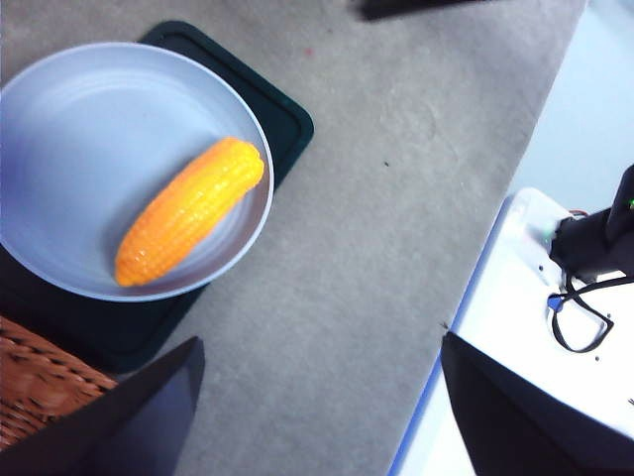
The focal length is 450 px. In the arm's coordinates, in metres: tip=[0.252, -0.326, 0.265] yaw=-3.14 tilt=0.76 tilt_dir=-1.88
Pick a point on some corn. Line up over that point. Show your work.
Corn: pixel (190, 208)
Spot straight below the gripper: (238, 385)
Error right in the image ≈ -0.047 m
Error up in the image ≈ 0.116 m
Image right, in the arm's axes = (cos(yaw), sin(yaw)) = (cos(-3.14), sin(-3.14)) = (-1.000, -0.002)
Image up, in the arm's axes = (-sin(yaw), cos(yaw)) = (0.002, -1.000)
Move = error right × image right + error up × image up = -0.047 × (-1.000, -0.002) + 0.116 × (0.002, -1.000) = (0.047, -0.116) m
Goal = tip + move = (0.252, -0.326) + (0.047, -0.116) = (0.299, -0.442) m
Length of the move = √(0.047² + (-0.116)²) = 0.125 m
Lined up before the move (within 0.02 m)? 0.125 ≥ 0.02, so no
